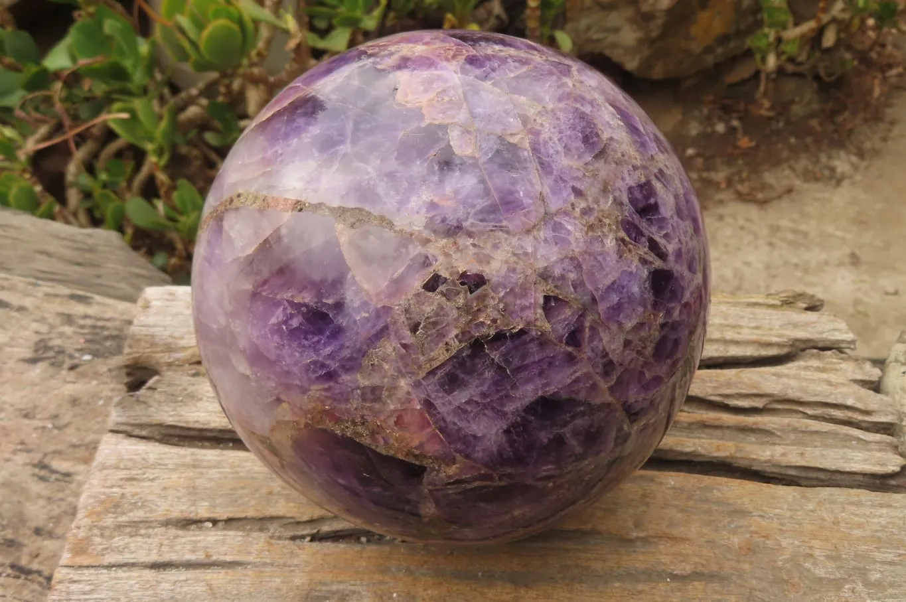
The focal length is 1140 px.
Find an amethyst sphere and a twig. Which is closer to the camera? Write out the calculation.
Amethyst sphere: pixel (453, 285), depth ≈ 31.3 cm
Twig: pixel (74, 133), depth ≈ 55.6 cm
Depths: 31.3 < 55.6
Answer: amethyst sphere
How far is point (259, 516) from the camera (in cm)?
39.8
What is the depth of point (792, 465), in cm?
41.7
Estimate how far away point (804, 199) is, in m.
0.734
